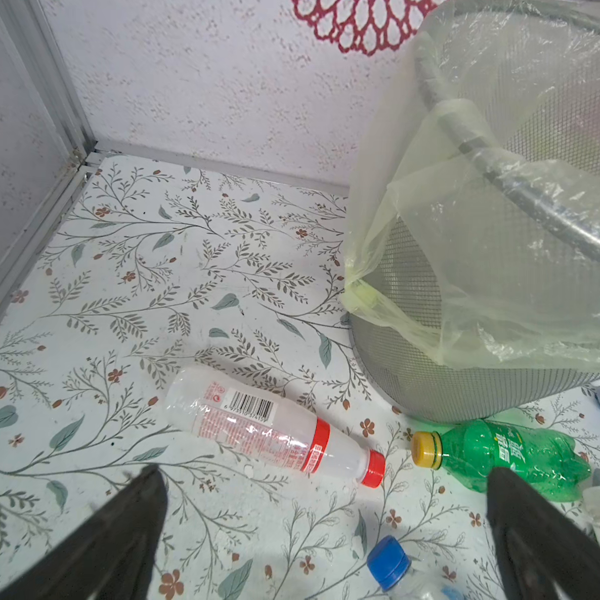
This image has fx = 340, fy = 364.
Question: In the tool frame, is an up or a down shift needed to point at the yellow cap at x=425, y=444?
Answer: In the end effector's frame, the vertical direction toward the yellow cap at x=425, y=444 is down.

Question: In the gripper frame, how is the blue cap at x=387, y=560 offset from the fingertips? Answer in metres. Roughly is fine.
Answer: In gripper coordinates, the offset from the fingertips to the blue cap at x=387, y=560 is 0.04 meters to the right, 0.21 meters down and 0.09 meters forward.

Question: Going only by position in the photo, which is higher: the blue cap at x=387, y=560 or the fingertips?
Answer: The fingertips are higher in the photo.

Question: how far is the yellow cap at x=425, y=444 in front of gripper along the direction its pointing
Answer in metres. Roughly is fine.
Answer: That'd be 0.16 meters.

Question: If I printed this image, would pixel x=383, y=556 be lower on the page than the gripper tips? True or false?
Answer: True.

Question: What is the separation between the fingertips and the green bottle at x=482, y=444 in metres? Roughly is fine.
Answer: Distance is 0.27 meters.

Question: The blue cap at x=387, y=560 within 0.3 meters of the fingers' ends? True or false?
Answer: true

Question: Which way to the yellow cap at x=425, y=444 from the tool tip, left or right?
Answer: I'm going with right.

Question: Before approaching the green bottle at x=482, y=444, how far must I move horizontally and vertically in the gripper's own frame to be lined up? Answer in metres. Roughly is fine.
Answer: Shift 0.14 meters to the right and 0.17 meters down.

